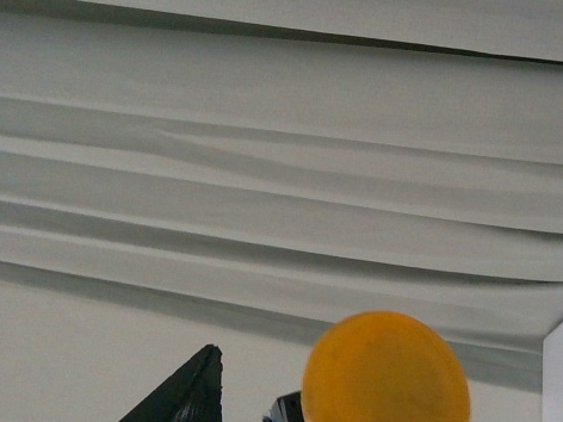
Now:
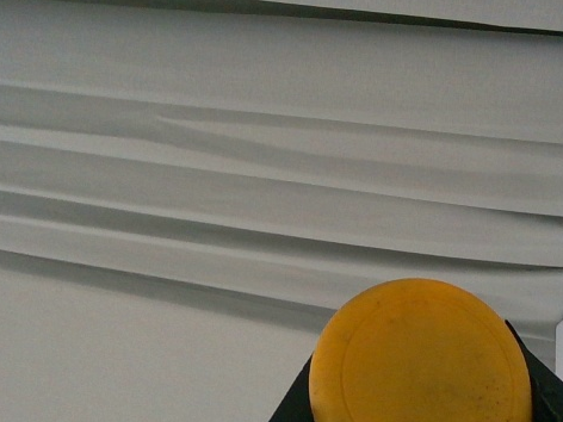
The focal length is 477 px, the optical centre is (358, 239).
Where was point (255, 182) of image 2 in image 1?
[253, 196]
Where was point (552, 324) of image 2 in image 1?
[540, 338]
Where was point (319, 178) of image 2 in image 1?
[315, 192]
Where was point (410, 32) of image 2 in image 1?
[407, 57]
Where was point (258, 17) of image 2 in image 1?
[262, 40]
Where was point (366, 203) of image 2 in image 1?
[361, 217]
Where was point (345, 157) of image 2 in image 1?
[341, 173]
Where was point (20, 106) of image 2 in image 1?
[25, 119]
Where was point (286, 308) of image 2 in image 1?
[279, 319]
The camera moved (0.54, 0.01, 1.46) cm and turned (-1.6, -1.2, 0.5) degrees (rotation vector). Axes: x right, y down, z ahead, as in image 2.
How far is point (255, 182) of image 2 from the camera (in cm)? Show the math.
In image 1: (253, 196)
Lens distortion: small
Corrected for the turn = (253, 196) rotated by (1.6, 1.2, -0.5) degrees = (263, 184)
Parallax in x = 263 − 255 = 8 px, too small to triangulate
Depth by eye ≈ 50.8 cm
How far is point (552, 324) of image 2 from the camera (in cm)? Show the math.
In image 1: (540, 338)
Lens distortion: small
Corrected for the turn = (540, 338) rotated by (1.6, 1.2, -0.5) degrees = (551, 323)
Parallax in x = 551 − 552 = -1 px, too small to triangulate
Depth by eye ≈ 76.9 cm
